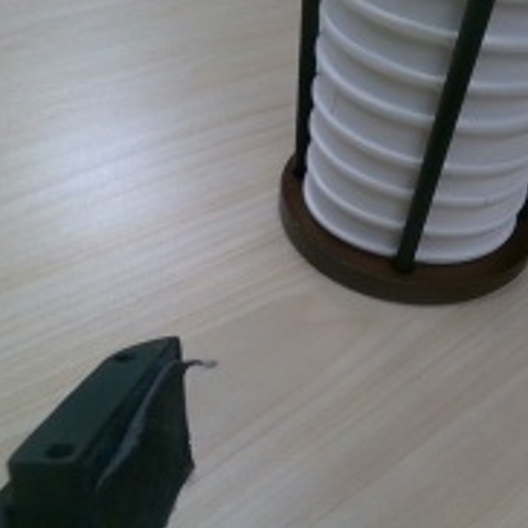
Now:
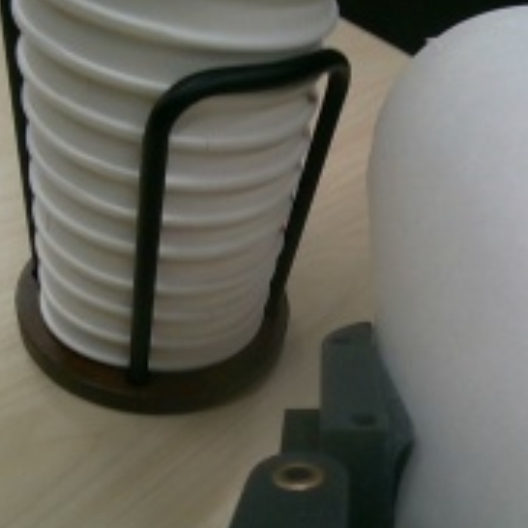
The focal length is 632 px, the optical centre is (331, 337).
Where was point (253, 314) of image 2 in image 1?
[512, 213]
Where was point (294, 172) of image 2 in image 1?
out of view
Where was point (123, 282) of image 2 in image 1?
[411, 160]
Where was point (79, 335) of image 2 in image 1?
[349, 222]
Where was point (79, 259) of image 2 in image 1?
[364, 136]
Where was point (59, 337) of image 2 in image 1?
[325, 226]
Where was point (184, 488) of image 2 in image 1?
[452, 374]
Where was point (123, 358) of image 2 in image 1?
[391, 246]
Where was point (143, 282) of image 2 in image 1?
[437, 155]
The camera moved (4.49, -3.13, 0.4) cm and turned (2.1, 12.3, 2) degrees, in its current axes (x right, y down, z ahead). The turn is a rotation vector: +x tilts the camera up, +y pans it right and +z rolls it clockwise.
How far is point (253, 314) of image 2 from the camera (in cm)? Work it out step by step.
Same point in image 1: (512, 213)
Lens distortion: small
Corrected for the turn = (512, 213) rotated by (-2.1, -12.3, -2) degrees = (367, 237)
Disparity in x = 367 − 253 = 114 px
Pixels from centre = 367 − 331 = 36 px
Depth = (focal length × move right − pixels from centre × move ahead) ÷ disparity = (632 × 4.49 − 36 × 0.4) ÷ 114 = (2837.68 − 14.4) ÷ 114 = 2823.28 ÷ 114 = 24.8 cm
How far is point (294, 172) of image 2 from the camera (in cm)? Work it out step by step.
Same point in image 1: out of view, so can't triangulate
Depth ≈ 20.6 cm
